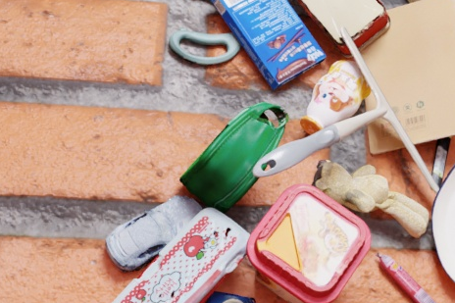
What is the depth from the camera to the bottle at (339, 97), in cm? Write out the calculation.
Edge pixels: (300, 122), (369, 90)
True span across the view ≈ 9.9 cm
Apparent span = √((369 − 300)² + (122 − 90)²) = 76 px
Focal length ≈ 900 px
Depth = focal length × true span / apparent span = 900 × 9.9 / 76 = 117.2 cm
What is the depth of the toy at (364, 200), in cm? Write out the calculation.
Edge pixels: (316, 166), (429, 222)
True span across the view ≈ 15.5 cm
Apparent span = √((429 − 316)² + (222 − 166)²) = 126 px
Depth = focal length × true span / apparent span = 900 × 15.5 / 126 = 110.7 cm
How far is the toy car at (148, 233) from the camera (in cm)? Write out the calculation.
Edge pixels: (110, 259), (197, 201)
True span across the view ≈ 12.1 cm
Apparent span = √((197 − 110)² + (259 − 201)²) = 105 px
Depth = focal length × true span / apparent span = 900 × 12.1 / 105 = 103.7 cm
